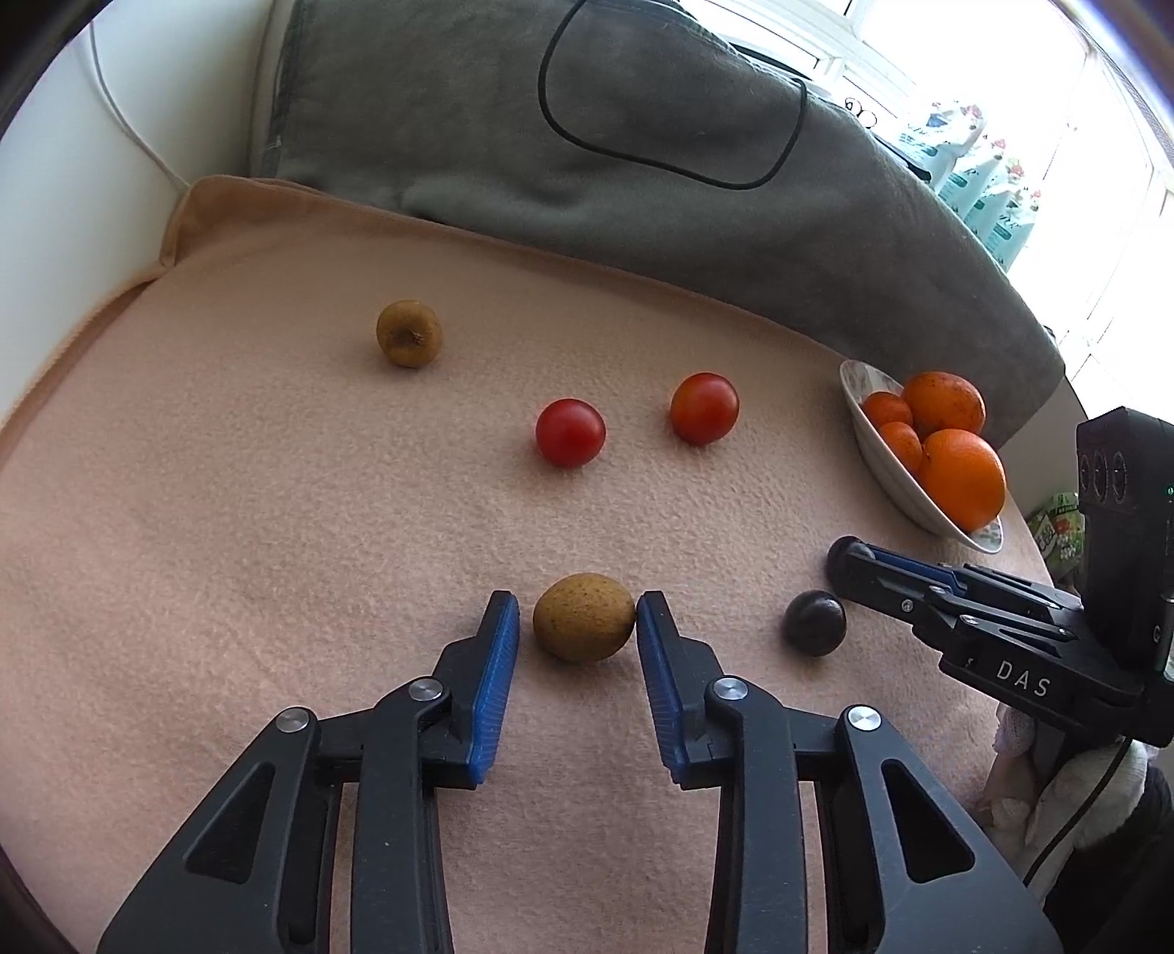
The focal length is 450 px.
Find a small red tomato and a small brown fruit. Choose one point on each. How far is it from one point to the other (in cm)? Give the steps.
Small red tomato: at (569, 432), depth ≈ 15.6 cm
Small brown fruit: at (585, 617), depth ≈ 11.1 cm
Offset across the image ≈ 5.2 cm
Depth offset = 15.6 − 11.1 = 4.5 cm
Distance = √(offset across the image² + depth offset²) = √(5.2² + 4.5²) = 6.9 cm
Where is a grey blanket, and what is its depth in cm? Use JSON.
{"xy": [376, 133], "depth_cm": 20.0}
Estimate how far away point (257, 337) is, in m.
0.154
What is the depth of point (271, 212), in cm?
19.1
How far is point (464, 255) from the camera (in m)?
0.244
